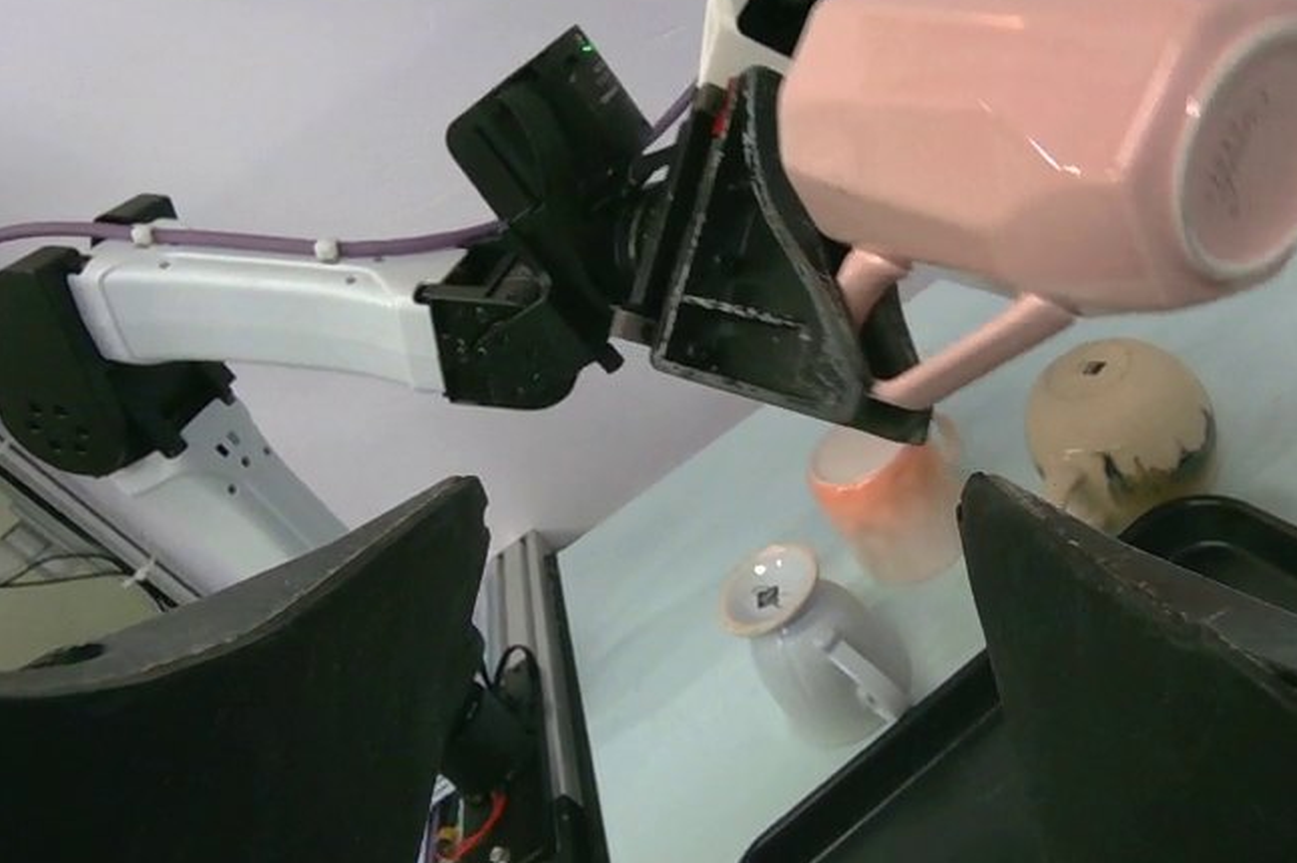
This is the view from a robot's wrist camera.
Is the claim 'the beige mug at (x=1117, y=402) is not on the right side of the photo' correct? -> no
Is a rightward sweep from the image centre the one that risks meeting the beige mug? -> yes
